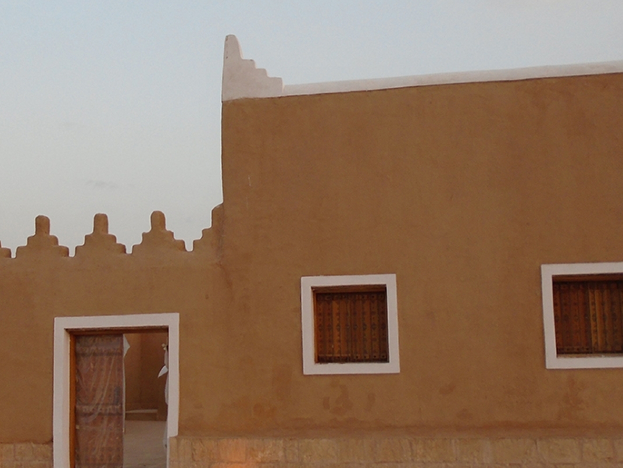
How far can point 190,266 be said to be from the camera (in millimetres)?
8598

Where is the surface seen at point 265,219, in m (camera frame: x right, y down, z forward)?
(-0.52, -0.16, 8.59)

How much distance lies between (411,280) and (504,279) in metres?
0.97

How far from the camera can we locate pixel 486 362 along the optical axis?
809cm

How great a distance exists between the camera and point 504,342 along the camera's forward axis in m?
8.10

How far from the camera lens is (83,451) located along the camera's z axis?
871 centimetres

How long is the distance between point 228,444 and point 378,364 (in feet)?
6.04

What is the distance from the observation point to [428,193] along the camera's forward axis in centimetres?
847

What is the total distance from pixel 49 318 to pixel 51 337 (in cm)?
23

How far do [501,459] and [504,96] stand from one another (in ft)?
12.7

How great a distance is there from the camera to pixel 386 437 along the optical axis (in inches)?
315

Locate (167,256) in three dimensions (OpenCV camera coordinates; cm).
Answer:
(-164, 26, 865)

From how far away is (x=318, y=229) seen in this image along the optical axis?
335 inches

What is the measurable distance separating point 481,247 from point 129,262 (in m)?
3.92

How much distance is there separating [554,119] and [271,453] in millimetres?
4710

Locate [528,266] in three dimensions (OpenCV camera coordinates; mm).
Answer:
(2289, 354, 8223)

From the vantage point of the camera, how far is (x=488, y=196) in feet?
27.6

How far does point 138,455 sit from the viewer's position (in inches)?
462
